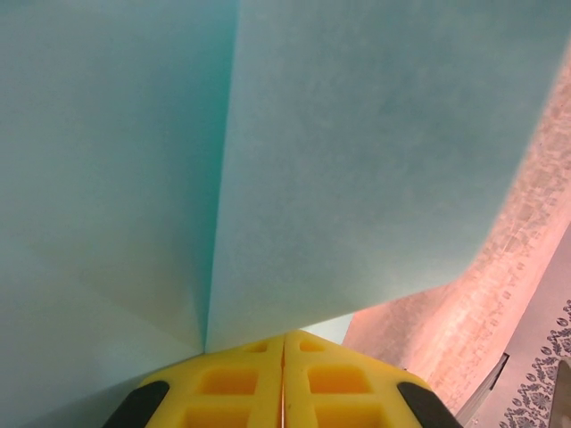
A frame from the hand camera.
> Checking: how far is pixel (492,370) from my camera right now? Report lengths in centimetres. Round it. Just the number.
56
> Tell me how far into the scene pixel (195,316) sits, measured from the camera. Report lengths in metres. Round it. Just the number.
0.07
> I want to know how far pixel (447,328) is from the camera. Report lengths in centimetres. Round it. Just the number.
22
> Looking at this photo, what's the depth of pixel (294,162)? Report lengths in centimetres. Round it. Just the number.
7
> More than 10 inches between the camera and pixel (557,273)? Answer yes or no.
Yes
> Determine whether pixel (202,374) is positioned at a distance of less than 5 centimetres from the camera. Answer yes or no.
No
